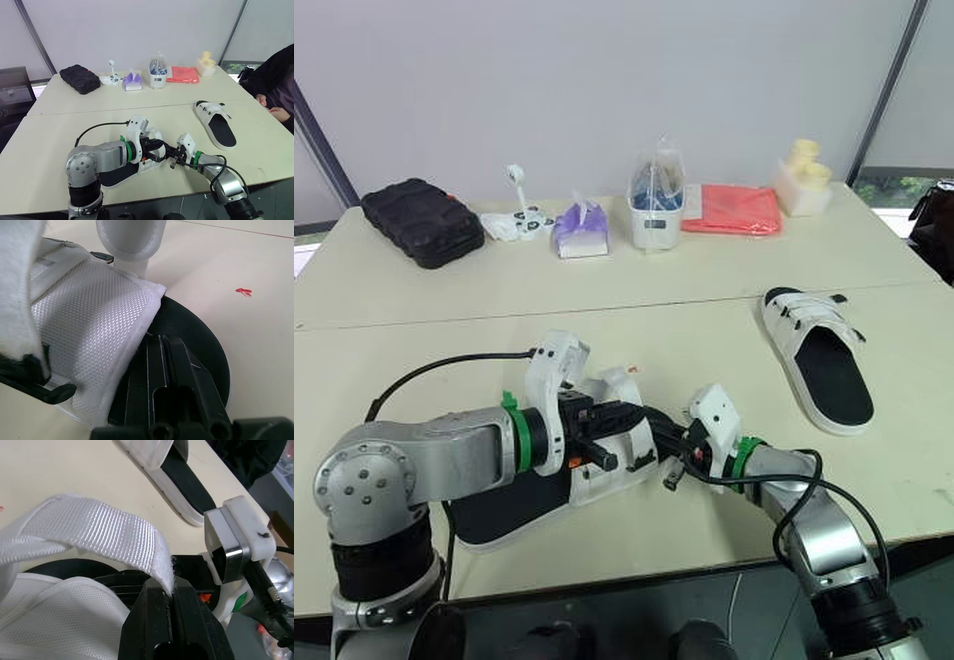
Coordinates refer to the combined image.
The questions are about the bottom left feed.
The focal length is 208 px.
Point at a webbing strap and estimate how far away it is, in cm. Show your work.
Pixel: (97, 528)
Opposite edges: (1, 530), (168, 551)
Size in the image = √((168 - 1)² + (551 - 530)²) = 168 px
True size ≈ 6.0 cm
Depth = focal length × true size / size in the image = 208 × 6.0 / 168 = 7.4 cm
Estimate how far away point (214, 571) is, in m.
0.166
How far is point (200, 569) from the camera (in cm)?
17.0
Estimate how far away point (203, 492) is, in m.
0.356
